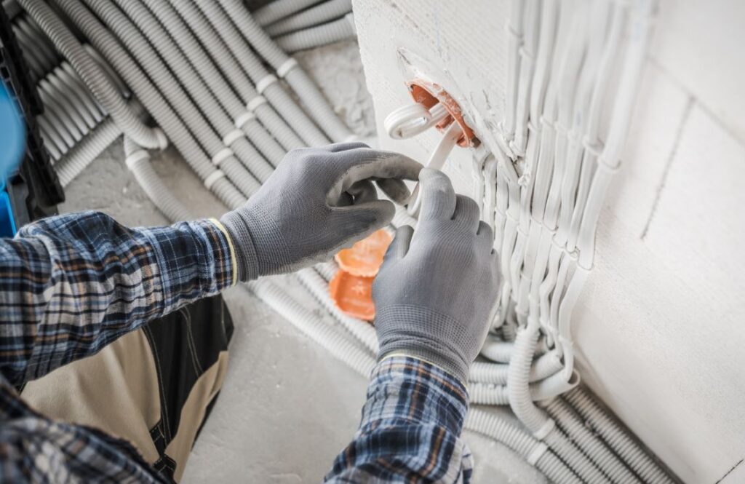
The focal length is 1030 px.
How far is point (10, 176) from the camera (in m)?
1.236
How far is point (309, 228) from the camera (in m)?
1.044
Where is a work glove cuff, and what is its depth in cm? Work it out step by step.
Position in the image: (421, 338)
Endpoints: (376, 314), (470, 363)
Apparent size = sqrt((470 - 376)**2 + (363 - 314)**2) = 106 px
True size ~ 9.8 cm
Distance = focal length * true size / apparent size = 1030 * 9.8 / 106 = 95.2 cm
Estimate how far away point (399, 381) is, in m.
0.929
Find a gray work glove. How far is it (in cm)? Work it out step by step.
Position in the image: (438, 282)
Endpoints: (431, 362), (448, 179)
Apparent size = sqrt((448 - 431)**2 + (362 - 179)**2) = 184 px
True size ~ 17.4 cm
Distance = focal length * true size / apparent size = 1030 * 17.4 / 184 = 97.4 cm
